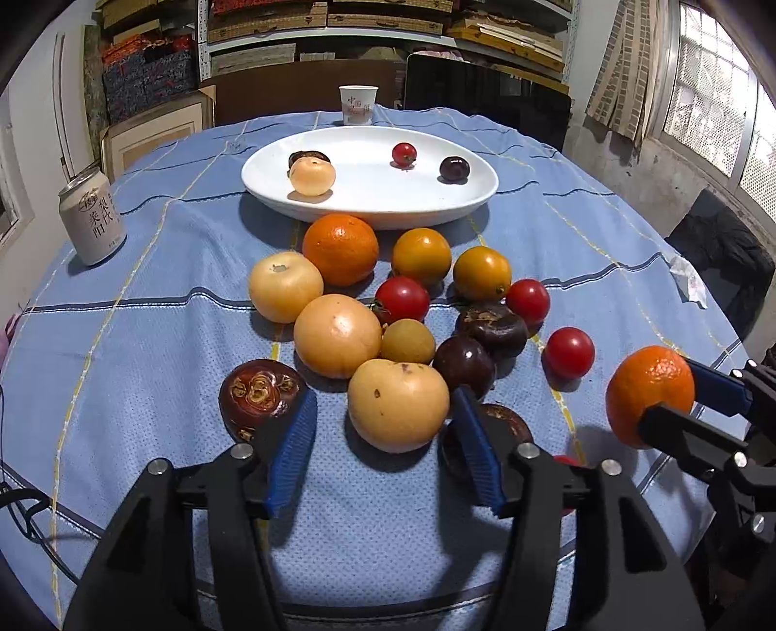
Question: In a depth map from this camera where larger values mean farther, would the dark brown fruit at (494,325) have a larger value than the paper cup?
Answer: no

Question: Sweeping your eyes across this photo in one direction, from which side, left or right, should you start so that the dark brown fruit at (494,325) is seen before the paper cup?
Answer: right

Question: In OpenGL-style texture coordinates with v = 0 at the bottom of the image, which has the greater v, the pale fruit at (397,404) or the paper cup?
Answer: the paper cup

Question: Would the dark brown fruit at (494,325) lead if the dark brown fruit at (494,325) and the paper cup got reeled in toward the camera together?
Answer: yes

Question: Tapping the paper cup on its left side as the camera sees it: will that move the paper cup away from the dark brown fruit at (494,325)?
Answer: no

